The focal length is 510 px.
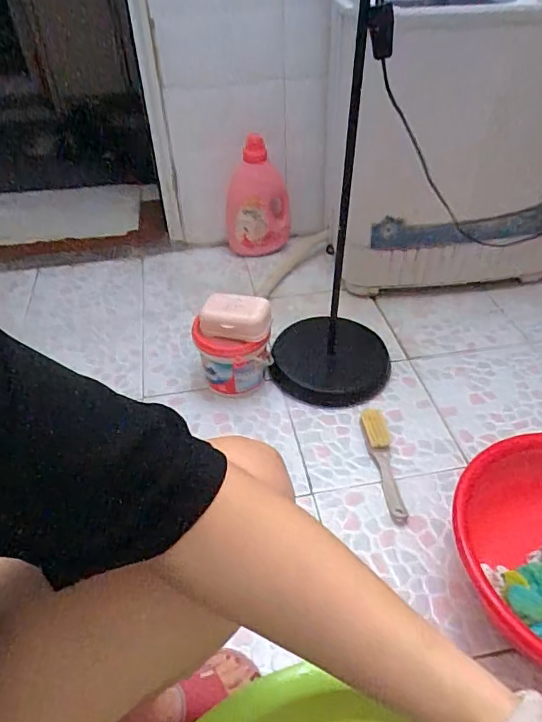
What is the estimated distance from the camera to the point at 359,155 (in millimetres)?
1028

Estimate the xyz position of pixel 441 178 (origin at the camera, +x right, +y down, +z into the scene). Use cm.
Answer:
(42.5, -45.5, 126.7)

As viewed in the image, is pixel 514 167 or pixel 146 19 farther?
pixel 514 167

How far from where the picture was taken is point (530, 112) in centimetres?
110.5

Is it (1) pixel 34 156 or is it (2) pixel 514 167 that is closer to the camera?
(2) pixel 514 167

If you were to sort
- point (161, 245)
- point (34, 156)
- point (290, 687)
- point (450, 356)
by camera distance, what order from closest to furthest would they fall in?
point (290, 687) < point (450, 356) < point (161, 245) < point (34, 156)

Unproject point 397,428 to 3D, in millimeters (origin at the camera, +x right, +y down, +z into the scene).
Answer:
(251, 134, 1011)

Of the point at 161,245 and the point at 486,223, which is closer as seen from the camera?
the point at 486,223

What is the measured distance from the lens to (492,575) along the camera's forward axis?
0.737 meters

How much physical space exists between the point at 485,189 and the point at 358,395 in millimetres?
673

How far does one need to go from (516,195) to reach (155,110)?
3.090 ft

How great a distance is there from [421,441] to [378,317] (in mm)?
345

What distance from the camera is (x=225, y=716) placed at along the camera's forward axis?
492 mm

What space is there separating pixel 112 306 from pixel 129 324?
0.073 metres

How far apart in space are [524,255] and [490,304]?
0.142 metres

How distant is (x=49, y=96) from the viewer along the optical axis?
1.626 metres

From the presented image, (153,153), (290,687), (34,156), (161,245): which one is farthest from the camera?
(34,156)

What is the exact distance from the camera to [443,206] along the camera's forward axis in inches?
43.31

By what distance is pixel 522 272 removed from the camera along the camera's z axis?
1.283 metres

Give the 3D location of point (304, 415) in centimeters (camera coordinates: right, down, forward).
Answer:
(6.8, 11.1, 103.6)

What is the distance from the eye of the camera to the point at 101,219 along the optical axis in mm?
1560

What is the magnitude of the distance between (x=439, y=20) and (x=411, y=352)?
627 mm

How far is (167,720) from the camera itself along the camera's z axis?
59.4 cm
